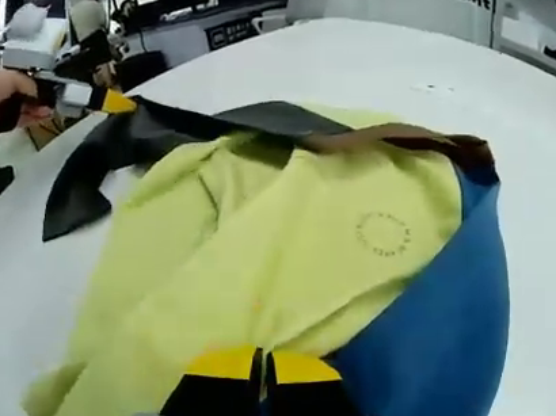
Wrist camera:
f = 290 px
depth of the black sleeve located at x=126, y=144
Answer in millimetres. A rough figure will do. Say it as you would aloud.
two hundred fifty-eight millimetres
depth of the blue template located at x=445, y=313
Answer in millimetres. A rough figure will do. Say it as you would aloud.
one hundred eight millimetres
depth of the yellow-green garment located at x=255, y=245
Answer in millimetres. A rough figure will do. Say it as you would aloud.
one hundred forty-four millimetres
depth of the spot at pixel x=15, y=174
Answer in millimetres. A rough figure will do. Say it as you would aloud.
three hundred eighteen millimetres
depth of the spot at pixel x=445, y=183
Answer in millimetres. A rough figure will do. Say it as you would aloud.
one hundred sixty-three millimetres
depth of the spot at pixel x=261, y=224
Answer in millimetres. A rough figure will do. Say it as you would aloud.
one hundred fifty-two millimetres
